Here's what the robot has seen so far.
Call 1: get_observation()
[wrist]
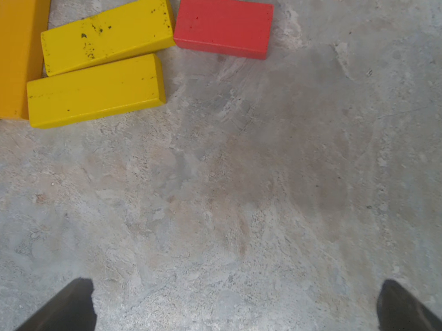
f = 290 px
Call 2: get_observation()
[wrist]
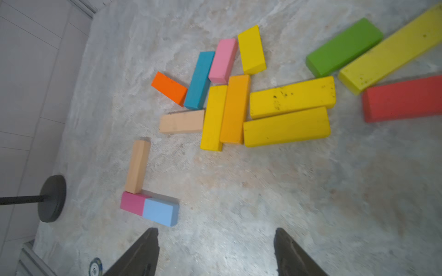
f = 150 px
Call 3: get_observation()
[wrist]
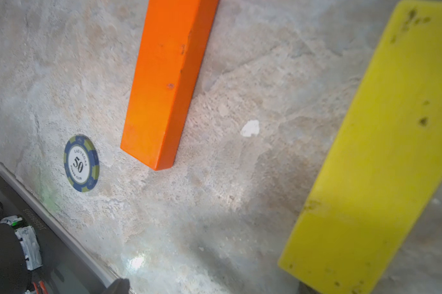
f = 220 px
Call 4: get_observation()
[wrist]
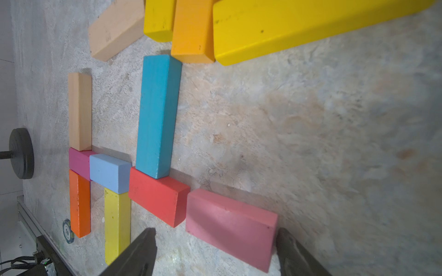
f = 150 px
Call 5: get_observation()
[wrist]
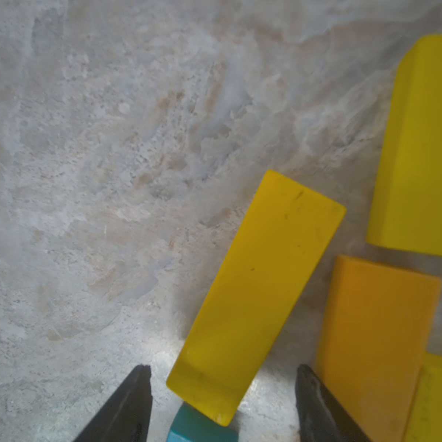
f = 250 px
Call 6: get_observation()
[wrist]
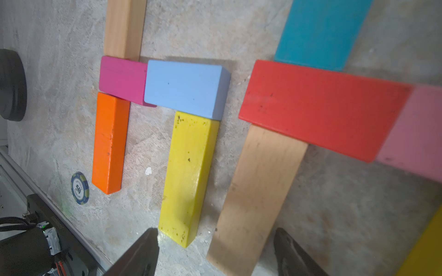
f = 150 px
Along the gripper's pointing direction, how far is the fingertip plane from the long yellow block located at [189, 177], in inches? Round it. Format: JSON {"value_in": 1}
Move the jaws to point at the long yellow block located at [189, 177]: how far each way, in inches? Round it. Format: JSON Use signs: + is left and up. {"left_in": 1, "up_in": 1}
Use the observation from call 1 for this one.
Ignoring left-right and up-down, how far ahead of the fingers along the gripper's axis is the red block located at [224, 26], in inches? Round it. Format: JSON {"value_in": 5}
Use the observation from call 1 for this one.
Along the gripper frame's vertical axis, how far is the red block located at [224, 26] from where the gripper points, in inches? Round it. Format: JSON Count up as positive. {"up_in": 2}
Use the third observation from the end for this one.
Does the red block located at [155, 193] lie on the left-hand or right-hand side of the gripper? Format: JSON {"value": "left"}
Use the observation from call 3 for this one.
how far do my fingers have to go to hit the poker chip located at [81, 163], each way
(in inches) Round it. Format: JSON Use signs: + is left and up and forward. {"left_in": 4, "up_in": 1, "forward_in": 3}
